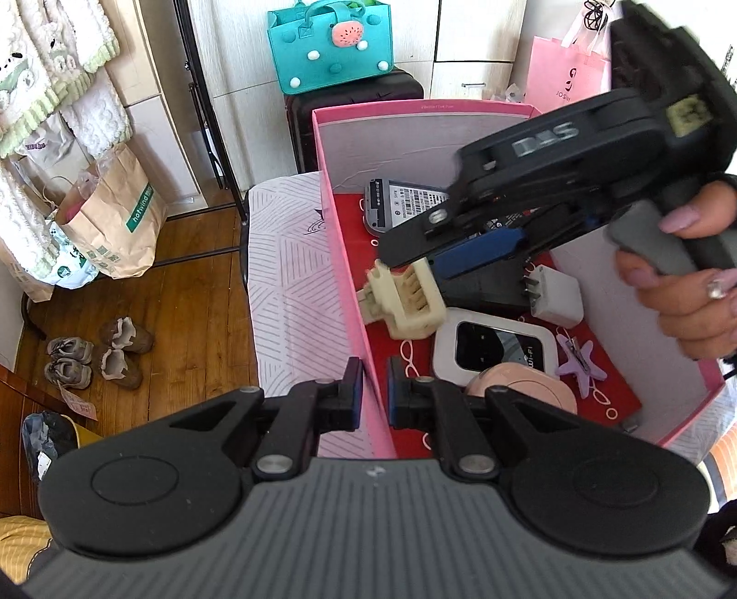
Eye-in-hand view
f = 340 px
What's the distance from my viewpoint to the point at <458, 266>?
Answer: 0.205 m
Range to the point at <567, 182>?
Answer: 0.108 m
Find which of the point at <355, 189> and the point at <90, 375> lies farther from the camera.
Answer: the point at <90, 375>
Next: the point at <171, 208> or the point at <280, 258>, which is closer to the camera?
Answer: the point at <280, 258>
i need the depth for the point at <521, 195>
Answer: 0.113 m
